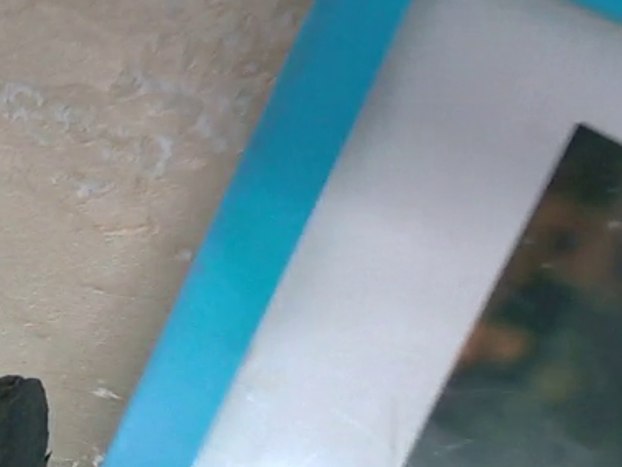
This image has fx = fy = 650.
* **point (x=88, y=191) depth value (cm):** 17
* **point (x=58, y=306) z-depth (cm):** 17
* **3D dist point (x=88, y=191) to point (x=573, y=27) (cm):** 13
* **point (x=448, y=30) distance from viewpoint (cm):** 15
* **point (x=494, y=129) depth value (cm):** 16
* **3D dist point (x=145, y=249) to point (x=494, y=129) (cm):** 9
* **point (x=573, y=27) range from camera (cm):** 15
